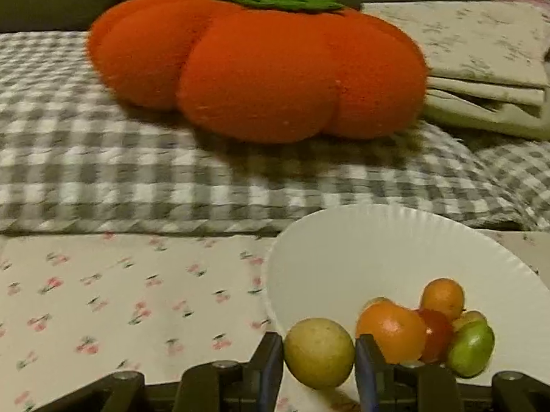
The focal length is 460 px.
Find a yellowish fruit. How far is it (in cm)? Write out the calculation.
Pixel: (318, 352)
Opposite edges: (319, 318), (319, 390)
Span in the image = 390 - 318 = 72 px
Physical span ≈ 2.6 cm
Depth = focal length × physical span / span in the image = 460 × 2.6 / 72 = 16.6 cm
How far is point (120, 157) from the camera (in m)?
0.340
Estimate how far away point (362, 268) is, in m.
0.339
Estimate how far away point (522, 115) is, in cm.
56.6
